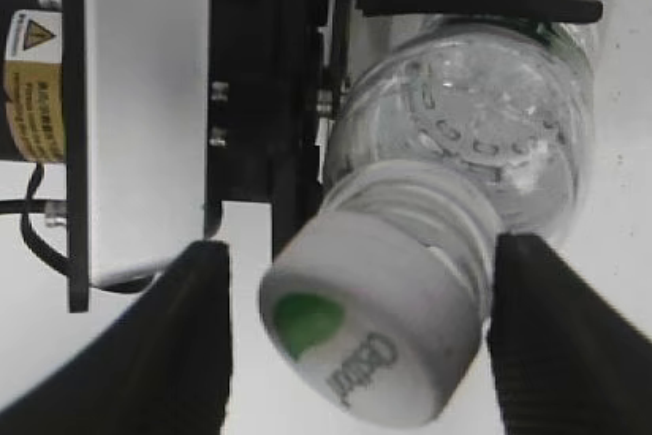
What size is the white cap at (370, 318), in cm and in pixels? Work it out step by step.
Physical size ≈ 3.1 cm
Opposite edges: (282, 252), (458, 384)
Apparent size = √((458 − 282)² + (384 − 252)²) = 220 px
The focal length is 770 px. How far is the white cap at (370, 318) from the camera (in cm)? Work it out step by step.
Depth = focal length × physical size ÷ apparent size = 770 × 3.1 ÷ 220 = 10.8 cm
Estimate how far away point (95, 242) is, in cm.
15.7
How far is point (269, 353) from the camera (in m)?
0.342
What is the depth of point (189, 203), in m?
0.160
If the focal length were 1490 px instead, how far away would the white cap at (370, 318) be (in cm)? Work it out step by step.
Depth = focal length × physical size ÷ apparent size = 1490 × 3.1 ÷ 220 = 21.0 cm
